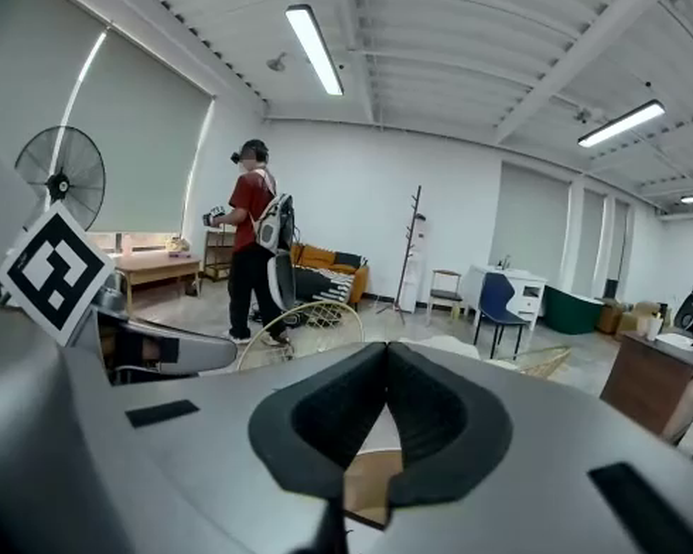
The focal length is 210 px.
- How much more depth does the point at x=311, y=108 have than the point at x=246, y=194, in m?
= 1.56
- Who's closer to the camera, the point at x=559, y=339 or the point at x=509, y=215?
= point at x=559, y=339
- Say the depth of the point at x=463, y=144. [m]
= 2.57
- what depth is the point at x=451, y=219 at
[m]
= 2.83
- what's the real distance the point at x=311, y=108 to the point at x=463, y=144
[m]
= 2.57
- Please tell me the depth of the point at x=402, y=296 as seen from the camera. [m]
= 2.98
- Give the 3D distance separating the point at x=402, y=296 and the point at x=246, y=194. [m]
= 2.35
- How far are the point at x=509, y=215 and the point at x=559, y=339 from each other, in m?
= 2.02
